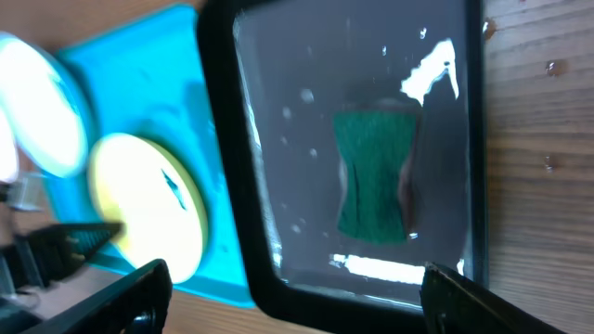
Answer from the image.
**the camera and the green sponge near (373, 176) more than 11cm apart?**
Yes.

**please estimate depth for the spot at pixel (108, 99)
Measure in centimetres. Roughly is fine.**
~36cm.

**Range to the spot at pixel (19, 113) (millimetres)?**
~435mm.

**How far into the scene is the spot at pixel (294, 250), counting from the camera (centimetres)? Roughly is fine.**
~28cm.

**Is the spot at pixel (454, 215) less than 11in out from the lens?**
Yes.

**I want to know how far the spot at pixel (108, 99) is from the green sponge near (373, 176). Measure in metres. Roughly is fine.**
~0.33m.

